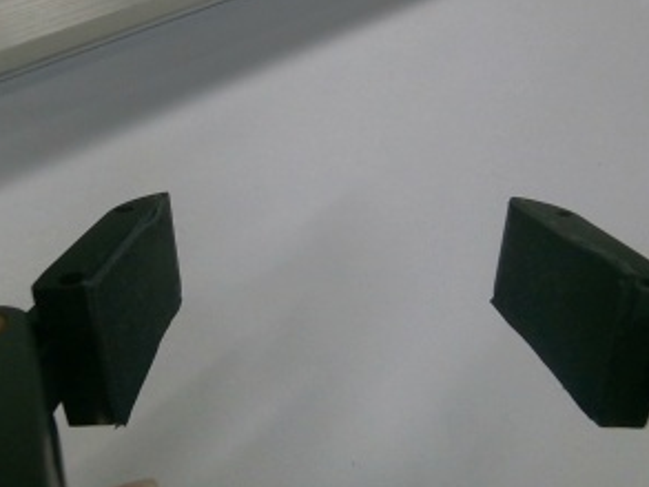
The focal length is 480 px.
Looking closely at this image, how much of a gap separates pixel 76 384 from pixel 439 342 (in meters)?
0.126

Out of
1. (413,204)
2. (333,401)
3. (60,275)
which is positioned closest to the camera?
(60,275)

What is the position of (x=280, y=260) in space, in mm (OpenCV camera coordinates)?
(-16, 6, 172)

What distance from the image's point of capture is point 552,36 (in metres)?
0.279

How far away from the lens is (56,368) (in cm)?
7.3

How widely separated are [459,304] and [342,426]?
64 millimetres

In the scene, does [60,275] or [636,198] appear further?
[636,198]

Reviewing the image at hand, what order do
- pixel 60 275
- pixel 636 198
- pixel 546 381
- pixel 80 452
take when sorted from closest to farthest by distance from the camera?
pixel 60 275, pixel 80 452, pixel 546 381, pixel 636 198

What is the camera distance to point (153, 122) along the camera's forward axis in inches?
7.42

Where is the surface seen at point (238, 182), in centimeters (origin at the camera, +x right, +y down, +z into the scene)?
(-3.3, -2.4, 18.4)

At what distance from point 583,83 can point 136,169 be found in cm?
23.7

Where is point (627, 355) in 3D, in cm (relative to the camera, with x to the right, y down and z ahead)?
(4.9, 1.8, 7.9)

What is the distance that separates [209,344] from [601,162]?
204 millimetres

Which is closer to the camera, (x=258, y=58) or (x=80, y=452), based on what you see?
(x=80, y=452)

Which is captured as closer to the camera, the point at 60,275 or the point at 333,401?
the point at 60,275

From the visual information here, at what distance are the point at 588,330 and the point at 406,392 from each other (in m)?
0.084

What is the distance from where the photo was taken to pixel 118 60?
0.200 m

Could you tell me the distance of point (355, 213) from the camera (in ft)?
0.622

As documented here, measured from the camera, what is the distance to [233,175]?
185 mm

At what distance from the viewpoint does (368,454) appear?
0.147 meters

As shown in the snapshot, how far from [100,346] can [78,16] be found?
0.173 meters

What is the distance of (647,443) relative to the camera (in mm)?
170

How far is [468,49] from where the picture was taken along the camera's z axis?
0.842 feet
